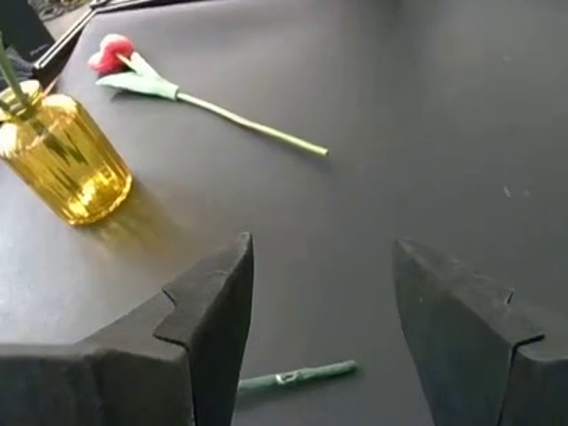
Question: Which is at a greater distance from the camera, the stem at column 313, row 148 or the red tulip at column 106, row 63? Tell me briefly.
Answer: It's the red tulip.

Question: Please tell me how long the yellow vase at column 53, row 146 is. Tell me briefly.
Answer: It's 10.2 cm long.

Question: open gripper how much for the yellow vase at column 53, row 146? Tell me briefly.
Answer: About 6.0 cm, judging by the image.

